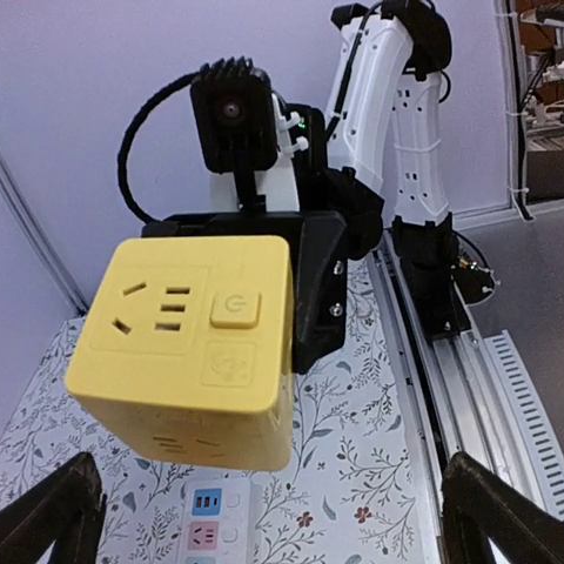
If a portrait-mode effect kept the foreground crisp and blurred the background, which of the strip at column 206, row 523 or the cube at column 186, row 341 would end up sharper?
the cube
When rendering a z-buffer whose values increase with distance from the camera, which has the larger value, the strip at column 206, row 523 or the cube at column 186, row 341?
the strip
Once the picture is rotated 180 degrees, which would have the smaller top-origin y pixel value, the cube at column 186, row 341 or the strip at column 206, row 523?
the strip
